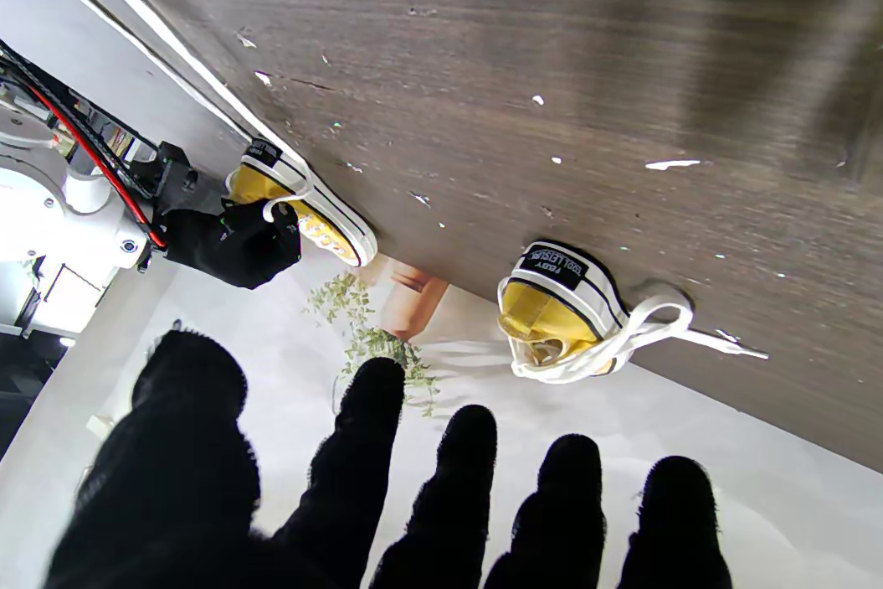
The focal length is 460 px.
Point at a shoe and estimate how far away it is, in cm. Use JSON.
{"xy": [265, 179], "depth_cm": 44.5}
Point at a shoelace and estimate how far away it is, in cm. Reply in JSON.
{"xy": [619, 343], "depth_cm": 29.8}
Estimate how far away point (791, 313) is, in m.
0.231
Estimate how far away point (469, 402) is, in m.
0.625
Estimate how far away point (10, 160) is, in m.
0.315
